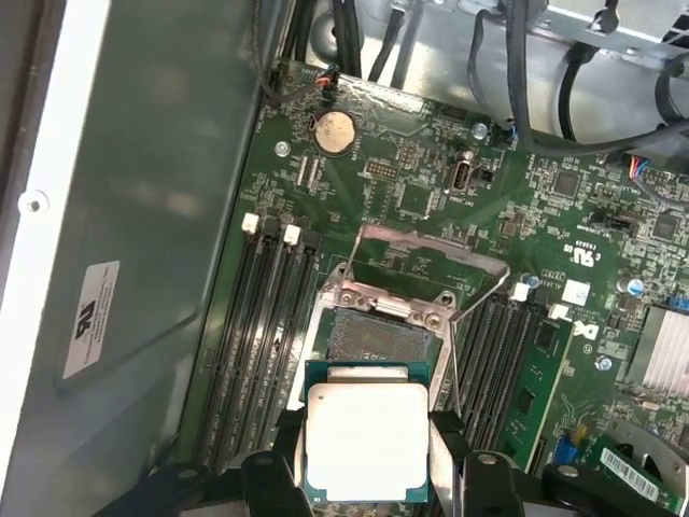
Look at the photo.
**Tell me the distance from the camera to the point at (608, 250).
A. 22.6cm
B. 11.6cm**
A

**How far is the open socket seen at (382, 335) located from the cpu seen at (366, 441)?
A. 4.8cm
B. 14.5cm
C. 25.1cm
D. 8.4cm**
D

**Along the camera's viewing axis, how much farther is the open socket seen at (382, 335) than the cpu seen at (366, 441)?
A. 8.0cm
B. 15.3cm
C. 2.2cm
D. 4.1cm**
A

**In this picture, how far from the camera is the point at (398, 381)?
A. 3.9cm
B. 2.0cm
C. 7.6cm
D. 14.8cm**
D

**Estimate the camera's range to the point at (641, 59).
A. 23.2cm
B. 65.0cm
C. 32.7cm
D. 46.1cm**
A

